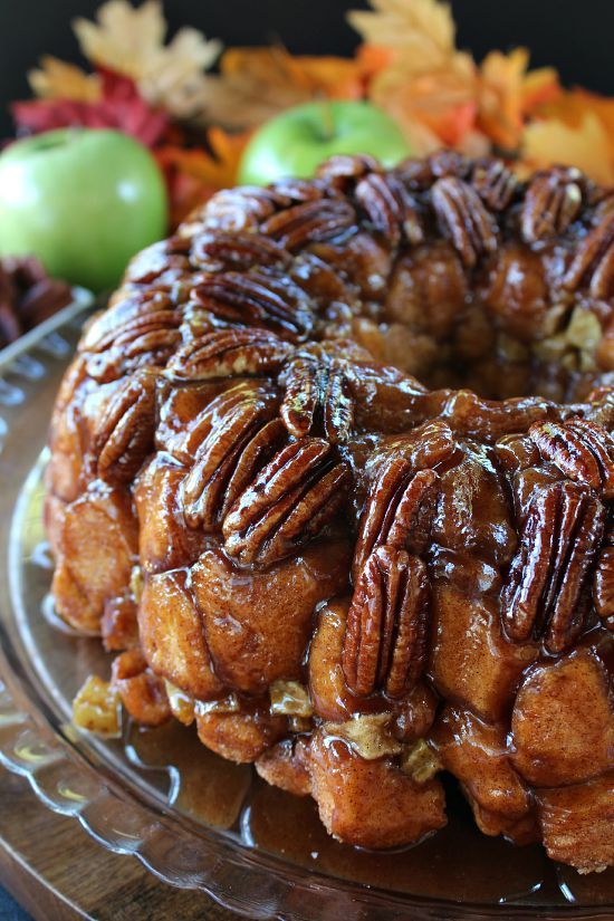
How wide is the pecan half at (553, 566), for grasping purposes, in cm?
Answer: 1.9 cm
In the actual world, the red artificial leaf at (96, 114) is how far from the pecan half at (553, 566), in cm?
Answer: 39.5 cm
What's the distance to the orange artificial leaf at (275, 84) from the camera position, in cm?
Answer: 74.7 cm
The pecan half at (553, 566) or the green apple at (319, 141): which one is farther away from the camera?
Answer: The green apple
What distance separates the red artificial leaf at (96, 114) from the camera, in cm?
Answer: 72.8 cm
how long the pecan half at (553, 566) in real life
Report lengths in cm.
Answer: 3.9 cm
